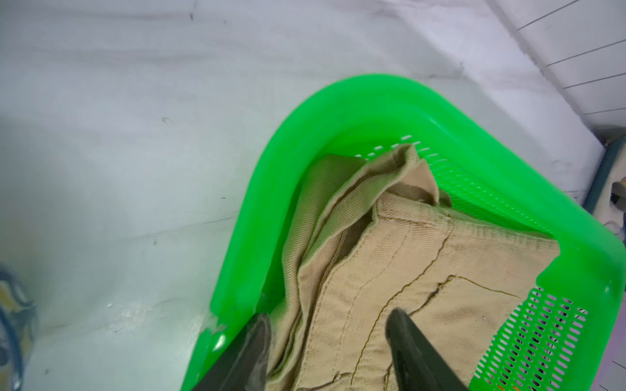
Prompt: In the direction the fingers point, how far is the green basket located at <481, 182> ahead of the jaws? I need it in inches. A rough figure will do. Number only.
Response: 3

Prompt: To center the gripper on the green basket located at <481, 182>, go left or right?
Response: right

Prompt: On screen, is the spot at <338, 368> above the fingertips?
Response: no

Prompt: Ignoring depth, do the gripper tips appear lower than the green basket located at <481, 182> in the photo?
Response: yes

